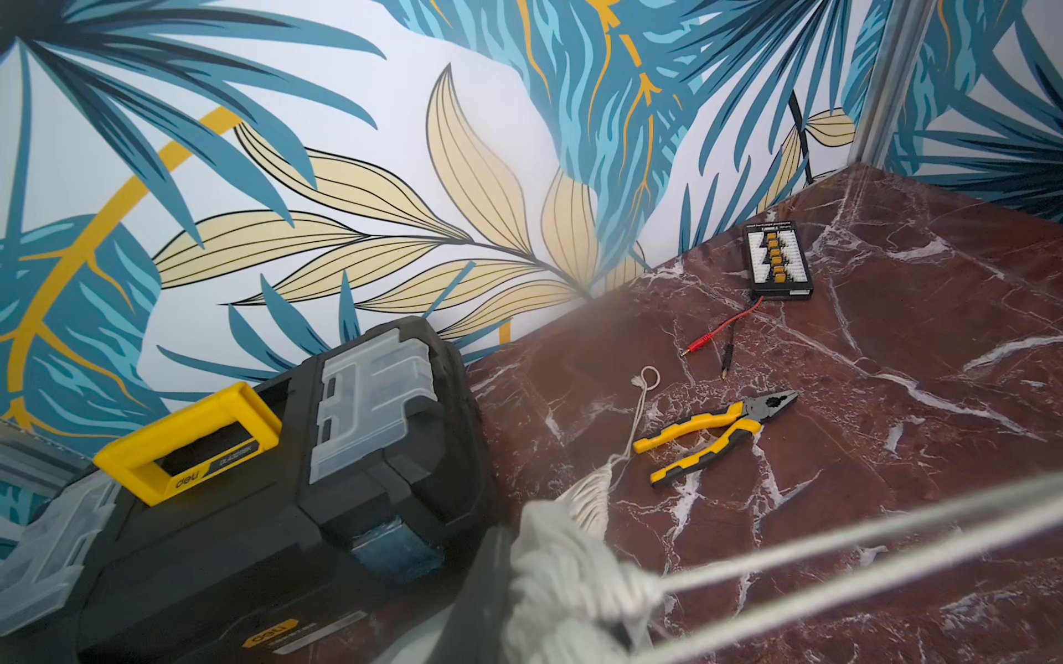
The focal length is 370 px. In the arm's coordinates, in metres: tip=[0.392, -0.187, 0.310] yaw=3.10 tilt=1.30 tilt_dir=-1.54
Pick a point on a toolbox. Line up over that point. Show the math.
Toolbox: at (230, 546)
Going straight down, the gripper lands: below the image
Error right in the image ≈ -0.255 m
Error up in the image ≈ 0.060 m
Image right, in the arm's axes = (cos(yaw), sin(yaw)) = (cos(3.10), sin(3.10)) = (-0.999, 0.042)
Image up, in the arm's axes = (-sin(yaw), cos(yaw)) = (-0.042, -0.999)
Move = error right × image right + error up × image up = -0.255 × (-0.999, 0.042) + 0.060 × (-0.042, -0.999) = (0.252, -0.071) m
Target = tip + move = (0.392, -0.187) + (0.252, -0.071) = (0.644, -0.258) m
Length of the move = √(0.252² + (-0.071)²) = 0.262 m
Lined up before moving (within 0.02 m)? 0.262 ≥ 0.02, so no
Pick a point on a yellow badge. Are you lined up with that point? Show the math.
Yellow badge: at (270, 634)
Going straight down, the gripper lands: below the image
Error right in the image ≈ -0.297 m
Error up in the image ≈ 0.033 m
Image right, in the arm's axes = (cos(yaw), sin(yaw)) = (cos(3.10), sin(3.10)) = (-0.999, 0.042)
Image up, in the arm's axes = (-sin(yaw), cos(yaw)) = (-0.042, -0.999)
Move = error right × image right + error up × image up = -0.297 × (-0.999, 0.042) + 0.033 × (-0.042, -0.999) = (0.295, -0.045) m
Target = tip + move = (0.392, -0.187) + (0.295, -0.045) = (0.687, -0.232) m
Length of the move = √(0.295² + (-0.045)²) = 0.298 m
Lined up (within 0.02 m)? 0.298 ≥ 0.02, so no
